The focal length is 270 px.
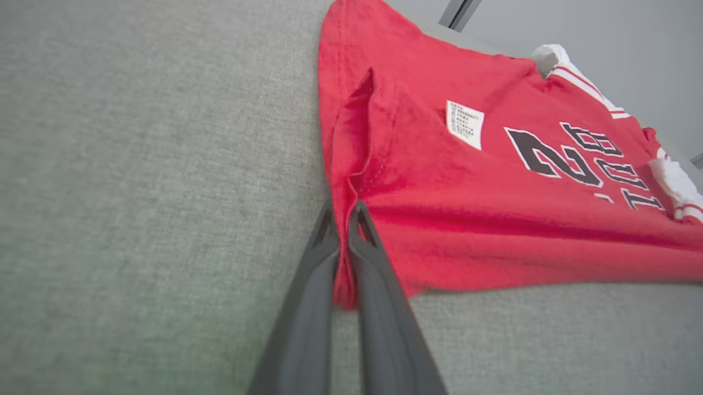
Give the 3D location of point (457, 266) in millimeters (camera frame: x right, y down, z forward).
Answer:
(48, 35, 123)

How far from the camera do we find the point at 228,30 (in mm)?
162

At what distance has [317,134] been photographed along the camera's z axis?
0.448ft

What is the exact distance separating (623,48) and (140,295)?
39.74 inches

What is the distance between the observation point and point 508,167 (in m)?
0.167

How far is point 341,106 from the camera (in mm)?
145

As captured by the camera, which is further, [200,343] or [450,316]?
[450,316]

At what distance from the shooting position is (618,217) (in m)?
0.161

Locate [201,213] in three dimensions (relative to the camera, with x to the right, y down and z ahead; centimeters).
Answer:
(-5.5, 0.9, 9.9)

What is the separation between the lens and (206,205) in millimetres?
101

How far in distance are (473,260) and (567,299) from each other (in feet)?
0.190

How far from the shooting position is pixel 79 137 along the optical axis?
0.098 metres

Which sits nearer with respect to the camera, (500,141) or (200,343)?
(200,343)

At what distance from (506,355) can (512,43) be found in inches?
30.63

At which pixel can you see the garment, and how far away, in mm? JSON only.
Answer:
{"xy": [467, 187], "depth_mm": 141}

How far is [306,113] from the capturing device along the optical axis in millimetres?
142

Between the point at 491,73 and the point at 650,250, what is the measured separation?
173mm

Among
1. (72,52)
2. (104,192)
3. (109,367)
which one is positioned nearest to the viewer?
(109,367)
